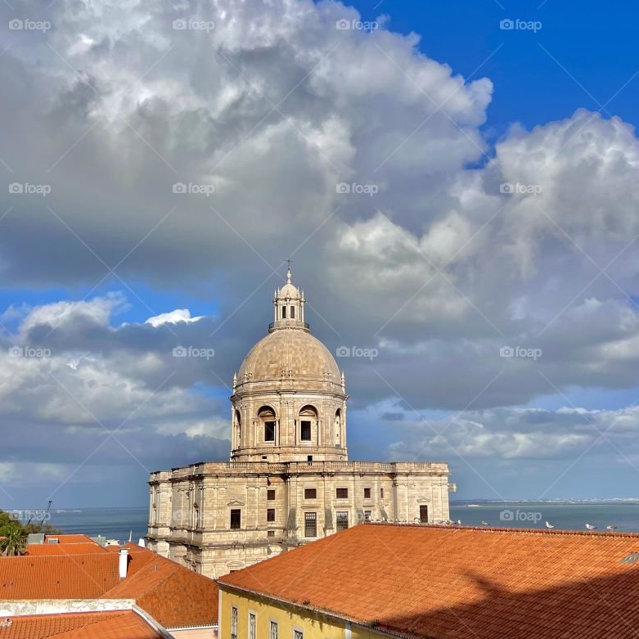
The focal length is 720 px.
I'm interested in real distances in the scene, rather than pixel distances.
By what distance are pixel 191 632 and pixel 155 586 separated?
327cm

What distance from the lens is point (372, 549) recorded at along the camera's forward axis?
2673 cm

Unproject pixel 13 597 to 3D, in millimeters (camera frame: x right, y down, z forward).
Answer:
(-16510, 15080, 38923)

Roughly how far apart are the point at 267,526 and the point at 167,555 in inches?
532

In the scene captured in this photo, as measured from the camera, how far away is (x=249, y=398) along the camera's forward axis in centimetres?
6687

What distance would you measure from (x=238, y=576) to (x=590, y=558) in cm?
1703

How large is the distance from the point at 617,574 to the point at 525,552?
3.74 m

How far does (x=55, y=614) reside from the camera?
2469 centimetres

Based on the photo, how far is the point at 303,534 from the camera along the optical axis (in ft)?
198

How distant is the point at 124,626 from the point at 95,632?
950mm

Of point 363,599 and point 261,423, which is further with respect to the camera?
point 261,423

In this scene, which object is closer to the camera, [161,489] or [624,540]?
[624,540]

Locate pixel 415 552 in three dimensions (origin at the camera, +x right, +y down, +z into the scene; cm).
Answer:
(327, 799, 2423)

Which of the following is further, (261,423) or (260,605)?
(261,423)

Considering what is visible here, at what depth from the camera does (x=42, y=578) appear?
4188cm

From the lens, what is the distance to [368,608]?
20892 mm

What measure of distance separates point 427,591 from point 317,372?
154ft

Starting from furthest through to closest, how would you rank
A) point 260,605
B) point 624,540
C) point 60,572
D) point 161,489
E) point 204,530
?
point 161,489 → point 204,530 → point 60,572 → point 260,605 → point 624,540

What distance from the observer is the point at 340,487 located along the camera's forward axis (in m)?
61.8

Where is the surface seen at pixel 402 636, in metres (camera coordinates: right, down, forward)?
(2.13, 8.21, 18.25)

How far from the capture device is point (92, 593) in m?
40.4

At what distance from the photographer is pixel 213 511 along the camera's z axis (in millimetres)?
59024

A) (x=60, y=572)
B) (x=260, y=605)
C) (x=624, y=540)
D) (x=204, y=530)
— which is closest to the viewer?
(x=624, y=540)
